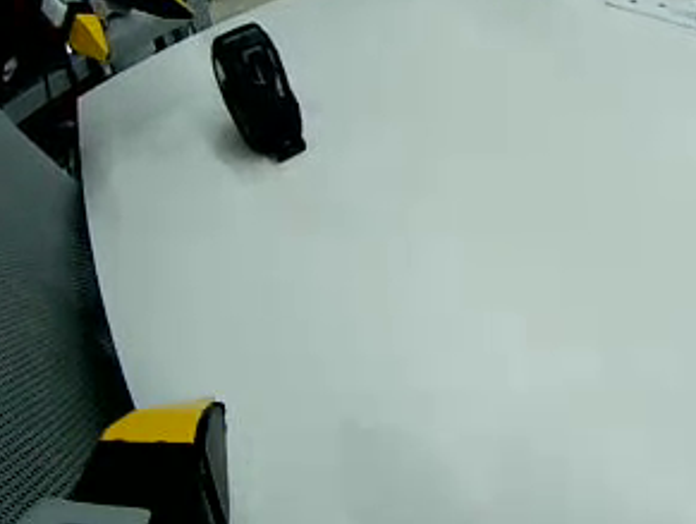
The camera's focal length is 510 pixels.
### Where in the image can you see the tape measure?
(257, 92)

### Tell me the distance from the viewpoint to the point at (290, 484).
20.3cm

